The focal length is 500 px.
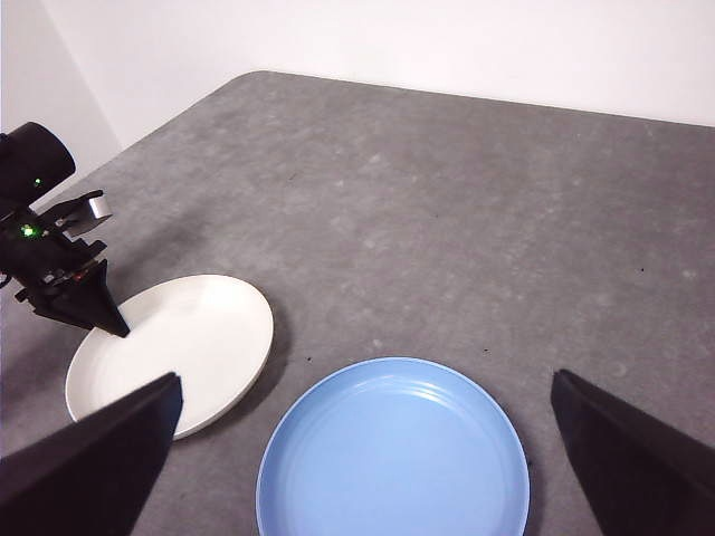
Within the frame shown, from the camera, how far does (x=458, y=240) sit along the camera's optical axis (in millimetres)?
571

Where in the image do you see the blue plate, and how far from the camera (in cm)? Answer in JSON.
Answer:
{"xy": [391, 457], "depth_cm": 39.8}

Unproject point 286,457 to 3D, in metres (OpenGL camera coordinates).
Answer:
(-0.063, -0.151, -0.399)

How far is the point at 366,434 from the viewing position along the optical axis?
16.19 inches

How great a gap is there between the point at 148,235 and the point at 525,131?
53.5 cm

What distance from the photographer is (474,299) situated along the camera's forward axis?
507 mm

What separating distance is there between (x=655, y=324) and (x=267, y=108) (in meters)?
0.690

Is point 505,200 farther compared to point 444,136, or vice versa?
point 444,136

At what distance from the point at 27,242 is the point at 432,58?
2.046 ft

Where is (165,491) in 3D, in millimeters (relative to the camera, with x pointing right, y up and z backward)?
(-162, -183, -410)

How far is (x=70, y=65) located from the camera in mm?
1281

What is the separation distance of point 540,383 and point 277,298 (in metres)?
0.280

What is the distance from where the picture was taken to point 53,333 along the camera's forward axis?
564 millimetres

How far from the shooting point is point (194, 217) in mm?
681

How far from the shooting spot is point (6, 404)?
0.502m

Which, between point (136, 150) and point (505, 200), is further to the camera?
point (136, 150)

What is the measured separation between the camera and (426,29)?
77.6 cm

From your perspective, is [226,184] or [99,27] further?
[99,27]

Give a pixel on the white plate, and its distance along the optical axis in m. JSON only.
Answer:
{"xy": [183, 347], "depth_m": 0.505}
